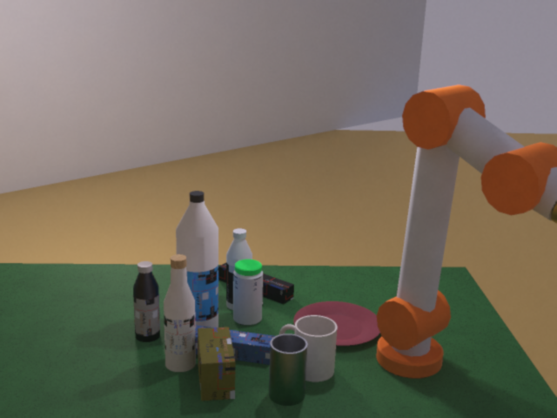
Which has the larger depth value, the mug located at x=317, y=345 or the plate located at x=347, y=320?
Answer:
the plate
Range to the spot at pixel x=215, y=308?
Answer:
4.8 feet
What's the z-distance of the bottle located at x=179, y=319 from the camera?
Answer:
4.3 feet
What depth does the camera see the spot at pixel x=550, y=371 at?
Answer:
8.3 feet
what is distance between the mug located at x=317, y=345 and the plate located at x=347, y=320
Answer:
0.9 feet
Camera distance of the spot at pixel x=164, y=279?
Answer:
5.7 feet
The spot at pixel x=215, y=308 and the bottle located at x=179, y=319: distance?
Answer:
0.6 feet
